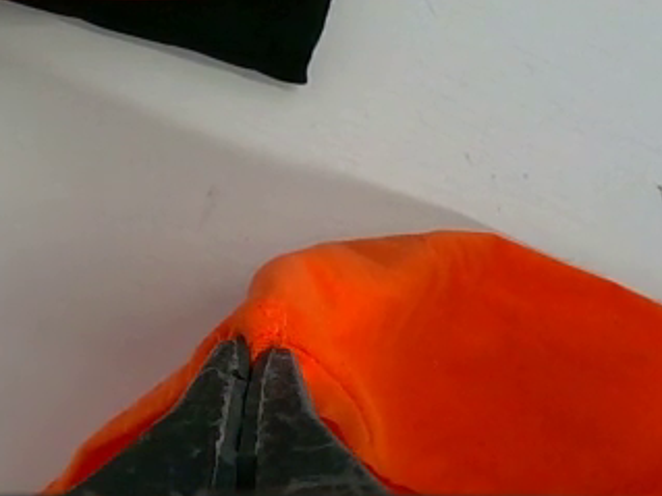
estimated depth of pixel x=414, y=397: 40.6 centimeters
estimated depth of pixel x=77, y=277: 41.3 centimeters
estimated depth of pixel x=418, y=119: 47.3 centimeters
